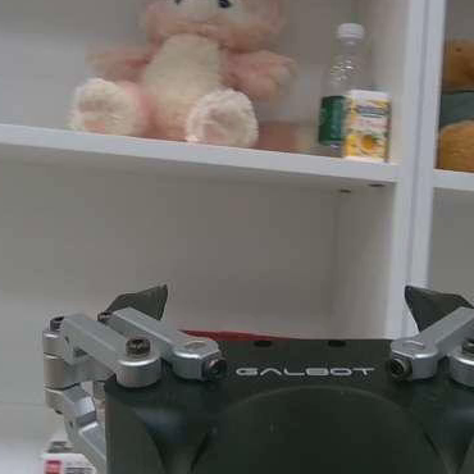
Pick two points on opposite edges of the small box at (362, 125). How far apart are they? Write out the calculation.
True size ~ 4.7 cm
Edges: (343, 124), (388, 127)
Apparent size = sqrt((388 - 343)**2 + (127 - 124)**2) = 45 px
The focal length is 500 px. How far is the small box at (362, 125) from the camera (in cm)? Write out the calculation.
Distance = focal length * true size / apparent size = 500 * 4.7 / 45 = 52.2 cm
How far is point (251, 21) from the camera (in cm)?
63.3
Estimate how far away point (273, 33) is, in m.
0.655
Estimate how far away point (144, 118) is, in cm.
54.3
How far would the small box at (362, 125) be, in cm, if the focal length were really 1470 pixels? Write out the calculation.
Distance = focal length * true size / apparent size = 1470 * 4.7 / 45 = 153.5 cm
